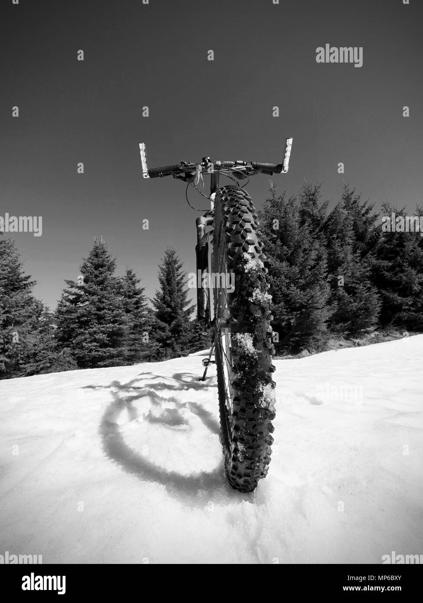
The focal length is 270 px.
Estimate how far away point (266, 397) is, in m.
0.698
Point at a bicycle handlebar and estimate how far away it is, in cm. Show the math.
Position in the image: (215, 165)
Endpoints: (143, 168), (288, 162)
Span in the image = sqrt((288 - 143)**2 + (168 - 162)**2) = 145 px
Physical span ~ 70.9 cm
Distance = focal length * physical span / span in the image = 270 * 70.9 / 145 = 132.0 cm
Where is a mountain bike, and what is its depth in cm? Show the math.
Position in the image: (233, 309)
Endpoints: (217, 162), (253, 488)
Span in the image = sqrt((253 - 217)**2 + (488 - 162)**2) = 328 px
Physical span ~ 90.7 cm
Distance = focal length * physical span / span in the image = 270 * 90.7 / 328 = 74.7 cm
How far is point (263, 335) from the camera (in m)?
0.714
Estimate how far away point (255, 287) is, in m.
0.735
